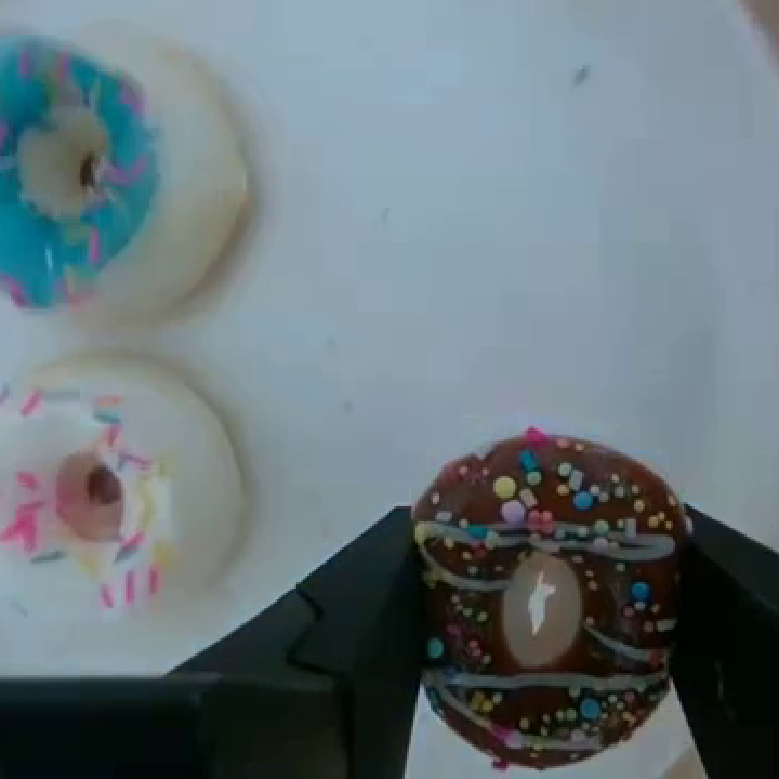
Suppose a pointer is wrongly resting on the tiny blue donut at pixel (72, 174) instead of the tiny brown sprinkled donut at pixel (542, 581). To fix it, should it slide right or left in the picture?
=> right
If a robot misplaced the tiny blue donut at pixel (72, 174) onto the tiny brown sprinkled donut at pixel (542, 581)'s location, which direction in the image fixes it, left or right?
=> left
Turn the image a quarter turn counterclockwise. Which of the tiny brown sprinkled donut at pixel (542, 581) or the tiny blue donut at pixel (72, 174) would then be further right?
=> the tiny brown sprinkled donut
